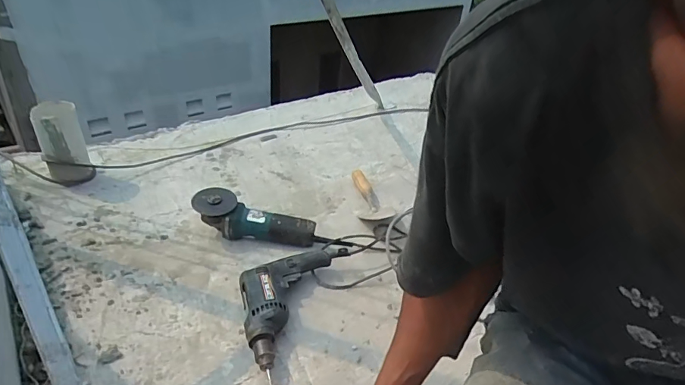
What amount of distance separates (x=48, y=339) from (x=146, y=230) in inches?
19.07

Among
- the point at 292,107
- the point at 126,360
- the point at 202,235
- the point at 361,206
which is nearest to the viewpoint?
the point at 126,360

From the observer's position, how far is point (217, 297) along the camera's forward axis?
864 mm

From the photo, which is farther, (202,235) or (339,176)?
(339,176)

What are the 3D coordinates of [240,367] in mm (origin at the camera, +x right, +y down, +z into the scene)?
(-174, 299, 743)

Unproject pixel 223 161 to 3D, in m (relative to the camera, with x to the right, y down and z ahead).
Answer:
(-0.367, -0.095, 1.343)

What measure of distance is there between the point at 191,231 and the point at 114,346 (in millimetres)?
326

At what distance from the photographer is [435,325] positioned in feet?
1.50

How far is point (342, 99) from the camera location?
72.45 inches

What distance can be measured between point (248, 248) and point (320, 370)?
343 mm

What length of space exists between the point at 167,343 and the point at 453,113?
716mm

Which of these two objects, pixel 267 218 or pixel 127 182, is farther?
pixel 127 182

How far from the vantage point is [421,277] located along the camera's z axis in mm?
394

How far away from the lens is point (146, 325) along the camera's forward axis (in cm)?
80.2

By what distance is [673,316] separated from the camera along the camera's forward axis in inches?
9.94

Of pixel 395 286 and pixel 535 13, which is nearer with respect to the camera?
pixel 535 13

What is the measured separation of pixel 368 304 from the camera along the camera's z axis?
87.9 centimetres

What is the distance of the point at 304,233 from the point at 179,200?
1.268 feet

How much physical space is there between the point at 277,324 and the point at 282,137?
2.813ft

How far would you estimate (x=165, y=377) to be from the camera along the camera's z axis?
719 mm

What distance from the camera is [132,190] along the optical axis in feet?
3.77

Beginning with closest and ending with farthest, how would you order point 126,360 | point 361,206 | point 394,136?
1. point 126,360
2. point 361,206
3. point 394,136

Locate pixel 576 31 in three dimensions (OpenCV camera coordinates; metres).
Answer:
(0.108, -0.074, 0.201)
